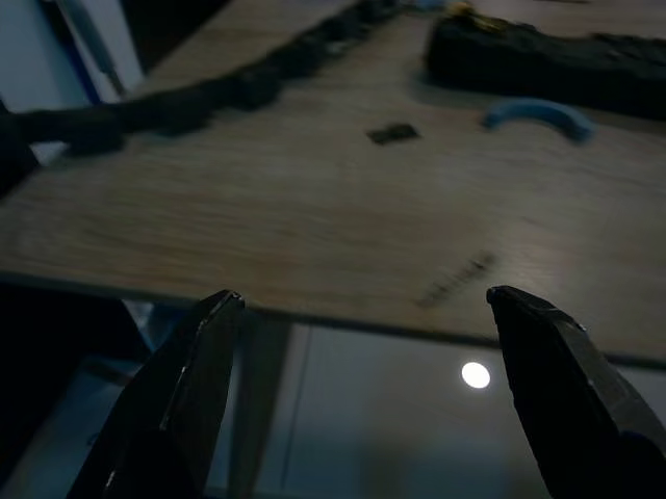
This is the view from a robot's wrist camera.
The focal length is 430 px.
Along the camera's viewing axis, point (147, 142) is 29.2 centimeters out.
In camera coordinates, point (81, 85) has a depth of 74.4 centimeters.
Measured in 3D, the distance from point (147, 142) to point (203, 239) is 11.3 centimeters.
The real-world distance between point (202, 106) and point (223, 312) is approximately 25.6 centimeters.
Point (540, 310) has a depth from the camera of 9.0 centimeters.
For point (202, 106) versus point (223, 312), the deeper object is point (202, 106).
